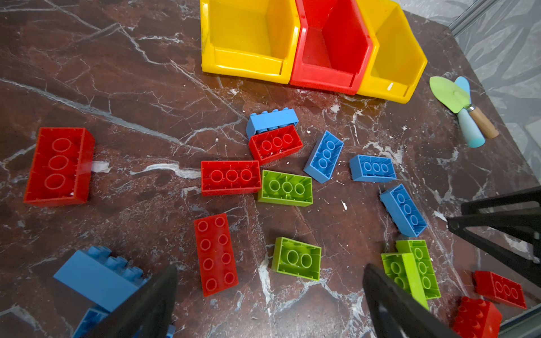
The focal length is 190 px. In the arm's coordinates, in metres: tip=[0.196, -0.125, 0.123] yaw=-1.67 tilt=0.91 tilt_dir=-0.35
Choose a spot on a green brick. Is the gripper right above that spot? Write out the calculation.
Green brick: pixel (297, 256)
Spot straight below the gripper: (235, 267)
Error right in the image: about 0.065 m
Error up in the image: about 0.009 m
Image right, in the arm's axes = (cos(yaw), sin(yaw)) = (cos(-1.67), sin(-1.67)) = (-0.099, -0.995)
Image up, in the arm's axes = (-sin(yaw), cos(yaw)) = (0.995, -0.099)
Move = error right * image right + error up * image up = 0.065 * (-0.099, -0.995) + 0.009 * (0.995, -0.099) = (0.003, -0.066) m
New position = tip + move = (0.196, -0.125) + (0.003, -0.066) = (0.199, -0.191) m
Length of the move = sqrt(0.003^2 + (-0.066)^2) = 0.066 m
Lined up (within 0.02 m)? 0.066 >= 0.02, so no
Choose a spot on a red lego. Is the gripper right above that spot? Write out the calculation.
Red lego: pixel (213, 237)
Spot straight below the gripper: (235, 267)
Error right in the image: about -0.023 m
Error up in the image: about 0.025 m
Image right, in the arm's axes = (cos(yaw), sin(yaw)) = (cos(-1.67), sin(-1.67)) = (-0.099, -0.995)
Image up, in the arm's axes = (-sin(yaw), cos(yaw)) = (0.995, -0.099)
Move = error right * image right + error up * image up = -0.023 * (-0.099, -0.995) + 0.025 * (0.995, -0.099) = (0.027, 0.020) m
New position = tip + move = (0.196, -0.125) + (0.027, 0.020) = (0.223, -0.105) m
Length of the move = sqrt(0.027^2 + 0.020^2) = 0.034 m
Lined up (within 0.02 m)? 0.034 >= 0.02, so no
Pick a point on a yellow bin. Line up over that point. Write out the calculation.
Yellow bin: pixel (248, 29)
Spot straight below the gripper: (235, 267)
Error right in the image: about 0.002 m
Error up in the image: about 0.339 m
Image right, in the arm's axes = (cos(yaw), sin(yaw)) = (cos(-1.67), sin(-1.67)) = (-0.099, -0.995)
Image up, in the arm's axes = (-sin(yaw), cos(yaw)) = (0.995, -0.099)
Move = error right * image right + error up * image up = 0.002 * (-0.099, -0.995) + 0.339 * (0.995, -0.099) = (0.337, -0.036) m
New position = tip + move = (0.196, -0.125) + (0.337, -0.036) = (0.533, -0.161) m
Length of the move = sqrt(0.337^2 + (-0.036)^2) = 0.339 m
Lined up before moving (within 0.02 m)? 0.339 >= 0.02, so no
